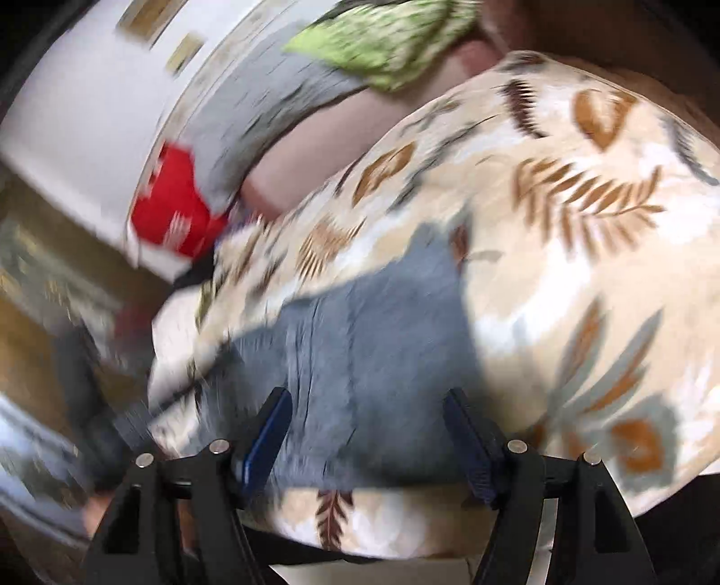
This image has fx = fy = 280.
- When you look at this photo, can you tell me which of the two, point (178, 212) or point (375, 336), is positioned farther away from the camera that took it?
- point (178, 212)
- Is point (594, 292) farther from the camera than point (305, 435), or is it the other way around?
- point (305, 435)
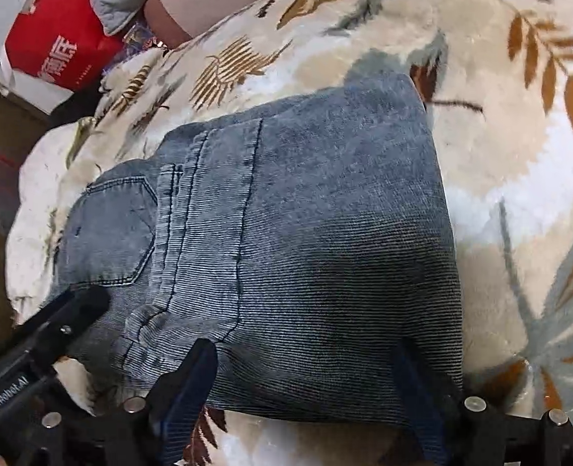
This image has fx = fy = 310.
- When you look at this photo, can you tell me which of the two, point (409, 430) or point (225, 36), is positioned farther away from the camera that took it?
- point (225, 36)
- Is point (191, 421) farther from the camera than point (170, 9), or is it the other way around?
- point (170, 9)
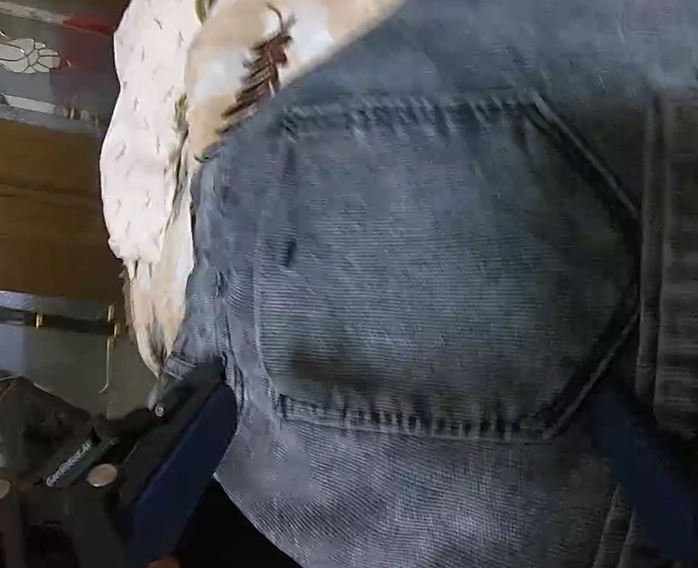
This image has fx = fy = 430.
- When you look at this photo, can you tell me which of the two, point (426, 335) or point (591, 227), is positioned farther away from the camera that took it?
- point (426, 335)
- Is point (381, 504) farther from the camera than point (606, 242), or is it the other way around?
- point (381, 504)
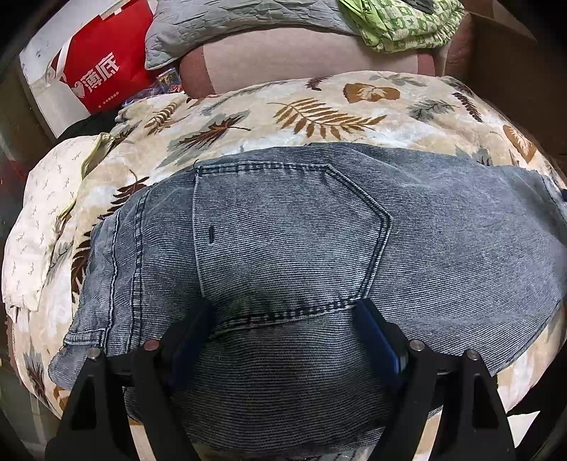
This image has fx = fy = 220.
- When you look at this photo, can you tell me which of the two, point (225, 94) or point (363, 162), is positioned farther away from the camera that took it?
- point (225, 94)
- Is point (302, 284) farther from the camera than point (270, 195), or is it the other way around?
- point (270, 195)
